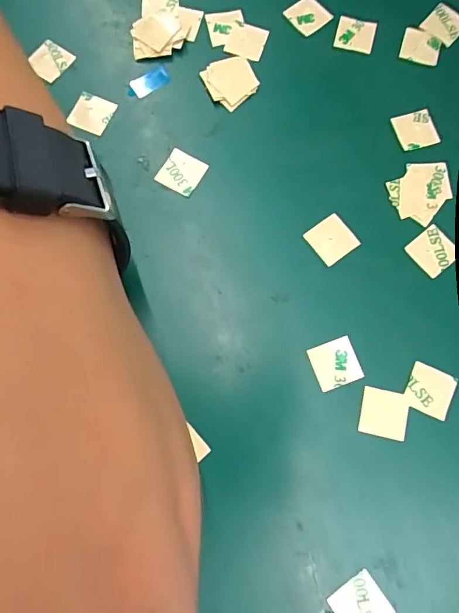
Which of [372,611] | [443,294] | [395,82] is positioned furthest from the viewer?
[395,82]

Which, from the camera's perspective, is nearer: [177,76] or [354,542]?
[354,542]

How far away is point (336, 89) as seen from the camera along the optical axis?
0.181m

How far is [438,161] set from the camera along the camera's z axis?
6.83 inches

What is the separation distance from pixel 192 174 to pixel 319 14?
89 mm

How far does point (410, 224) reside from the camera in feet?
0.552

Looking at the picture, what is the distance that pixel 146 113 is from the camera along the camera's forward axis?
0.584ft

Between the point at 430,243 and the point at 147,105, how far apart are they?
120 millimetres

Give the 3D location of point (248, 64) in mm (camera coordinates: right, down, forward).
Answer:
(8, -97, 183)

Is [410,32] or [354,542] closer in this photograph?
[354,542]

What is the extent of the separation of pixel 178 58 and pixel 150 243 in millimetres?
80

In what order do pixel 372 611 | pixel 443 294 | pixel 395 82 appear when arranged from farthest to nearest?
pixel 395 82
pixel 443 294
pixel 372 611

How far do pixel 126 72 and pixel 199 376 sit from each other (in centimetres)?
12.4

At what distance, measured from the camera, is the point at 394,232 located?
0.548 feet

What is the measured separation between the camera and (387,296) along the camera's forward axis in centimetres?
16.3

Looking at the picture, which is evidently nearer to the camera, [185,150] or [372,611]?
[372,611]

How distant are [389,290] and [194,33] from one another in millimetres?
130

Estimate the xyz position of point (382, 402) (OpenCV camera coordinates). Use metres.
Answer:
(0.051, 0.032, 0.153)

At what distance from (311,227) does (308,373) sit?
0.175ft

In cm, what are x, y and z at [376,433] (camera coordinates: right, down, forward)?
(4.9, 4.2, 15.1)

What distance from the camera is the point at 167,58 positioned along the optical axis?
0.183 meters

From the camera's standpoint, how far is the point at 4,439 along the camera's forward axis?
0.070 metres

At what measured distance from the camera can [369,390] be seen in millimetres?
154
